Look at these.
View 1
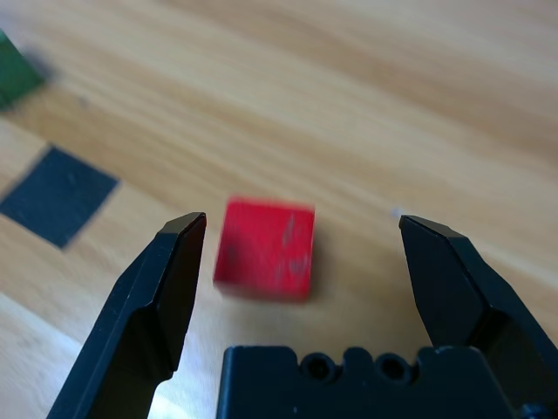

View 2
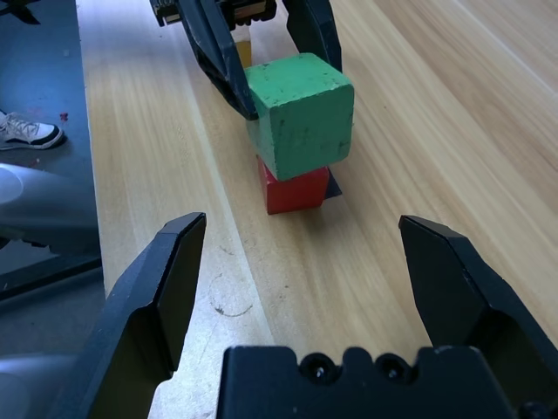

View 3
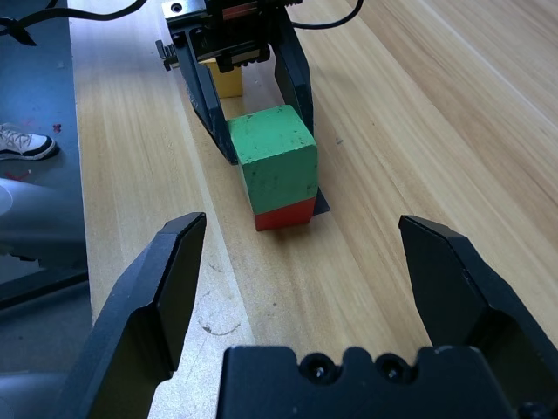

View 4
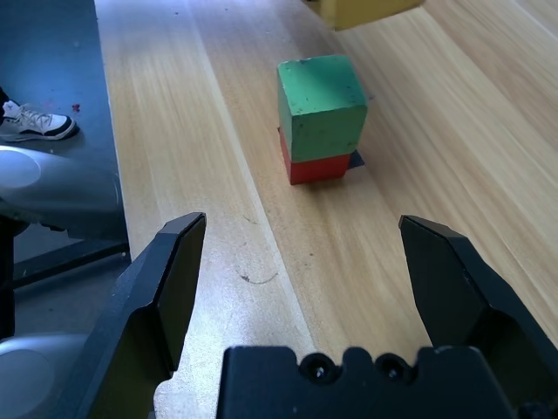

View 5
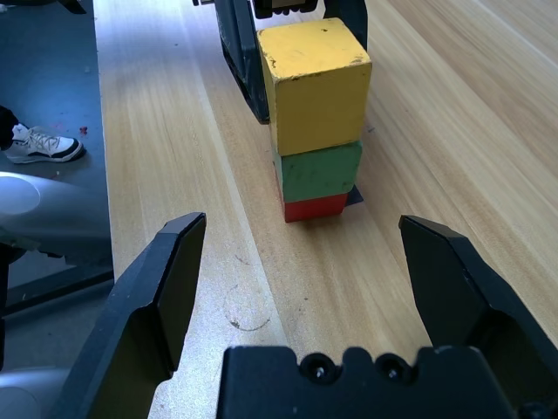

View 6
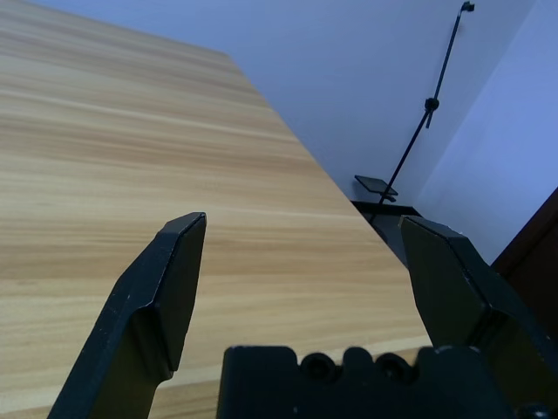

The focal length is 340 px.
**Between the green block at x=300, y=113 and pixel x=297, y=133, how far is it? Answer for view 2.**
10 mm

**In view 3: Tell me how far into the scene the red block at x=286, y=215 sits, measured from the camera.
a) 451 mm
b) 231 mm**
b)

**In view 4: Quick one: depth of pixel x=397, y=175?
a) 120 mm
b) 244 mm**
b)

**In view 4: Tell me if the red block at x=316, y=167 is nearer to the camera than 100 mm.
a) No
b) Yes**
a)

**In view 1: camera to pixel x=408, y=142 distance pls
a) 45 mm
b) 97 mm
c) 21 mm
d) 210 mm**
d)

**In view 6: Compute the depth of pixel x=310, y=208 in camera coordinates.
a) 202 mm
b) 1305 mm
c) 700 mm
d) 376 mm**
d)

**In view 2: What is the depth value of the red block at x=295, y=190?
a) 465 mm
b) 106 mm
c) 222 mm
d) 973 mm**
c)

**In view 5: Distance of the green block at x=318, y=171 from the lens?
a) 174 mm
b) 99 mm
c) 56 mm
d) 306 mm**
a)

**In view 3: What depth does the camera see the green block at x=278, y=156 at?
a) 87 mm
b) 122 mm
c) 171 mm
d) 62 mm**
c)

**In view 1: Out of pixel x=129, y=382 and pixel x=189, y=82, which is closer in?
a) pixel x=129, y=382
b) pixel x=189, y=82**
a)

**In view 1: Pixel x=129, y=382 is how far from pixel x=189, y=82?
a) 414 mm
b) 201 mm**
b)

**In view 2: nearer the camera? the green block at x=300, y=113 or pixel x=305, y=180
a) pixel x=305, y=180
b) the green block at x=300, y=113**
b)

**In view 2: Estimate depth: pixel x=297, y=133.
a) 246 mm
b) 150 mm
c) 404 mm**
b)

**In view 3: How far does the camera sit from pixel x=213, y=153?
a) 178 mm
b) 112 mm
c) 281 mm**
c)

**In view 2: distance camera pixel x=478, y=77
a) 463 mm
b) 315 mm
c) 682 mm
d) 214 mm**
b)

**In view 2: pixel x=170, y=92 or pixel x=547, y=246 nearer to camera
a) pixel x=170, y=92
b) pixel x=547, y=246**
b)

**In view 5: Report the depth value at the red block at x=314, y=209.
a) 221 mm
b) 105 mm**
a)

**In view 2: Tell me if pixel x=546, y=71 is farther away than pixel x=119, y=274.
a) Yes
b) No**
a)

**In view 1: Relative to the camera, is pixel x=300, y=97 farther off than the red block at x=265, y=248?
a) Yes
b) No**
a)

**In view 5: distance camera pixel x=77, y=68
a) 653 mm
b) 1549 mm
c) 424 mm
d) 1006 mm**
b)

